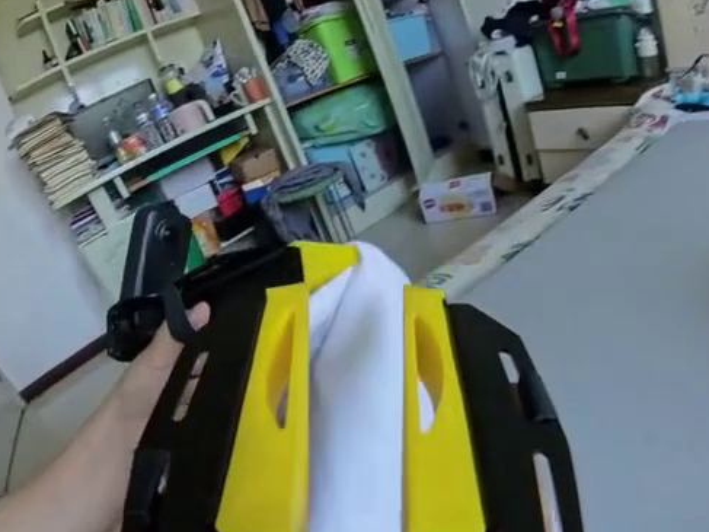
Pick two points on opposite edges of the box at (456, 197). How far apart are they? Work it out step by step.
Actual span ≈ 56.4 cm
Opposite edges: (419, 203), (492, 193)
Span in pixels = √((492 - 419)² + (203 - 193)²) = 74 px
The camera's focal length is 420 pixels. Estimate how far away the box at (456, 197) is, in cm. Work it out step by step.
Depth = focal length · actual span / span in pixels = 420 · 56.4 / 74 = 320.1 cm
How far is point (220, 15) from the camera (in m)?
2.712
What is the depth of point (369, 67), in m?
3.193
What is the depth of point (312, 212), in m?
3.035
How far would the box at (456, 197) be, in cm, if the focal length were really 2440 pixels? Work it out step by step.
Depth = focal length · actual span / span in pixels = 2440 · 56.4 / 74 = 1859.7 cm
